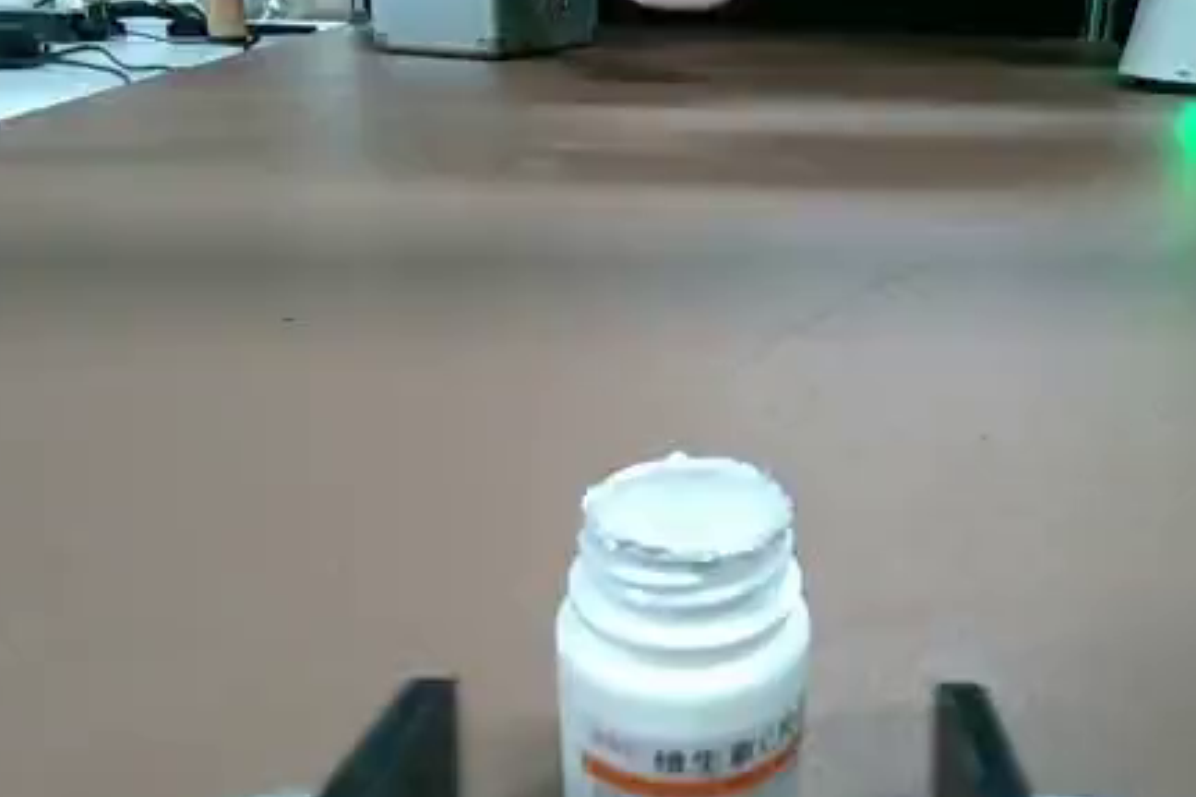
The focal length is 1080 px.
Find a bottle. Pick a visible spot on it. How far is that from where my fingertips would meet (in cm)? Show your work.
Where the fingertips would meet: pixel (701, 715), depth ≈ 15.6 cm
Bottle: pixel (682, 626), depth ≈ 12.9 cm
Ahead = object depth - fingertip depth = 12.9 - 15.6 = -2.7 cm
Right of the fingertips ≈ -0.1 cm
Down from the fingertips ≈ -1.9 cm
Straight-line distance = √(ahead² + right² + down²) = √((-2.7)² + (-0.1)² + (-1.9)²) = 3.3 cm
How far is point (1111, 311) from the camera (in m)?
0.402
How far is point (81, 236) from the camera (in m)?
0.452
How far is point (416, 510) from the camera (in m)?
0.247
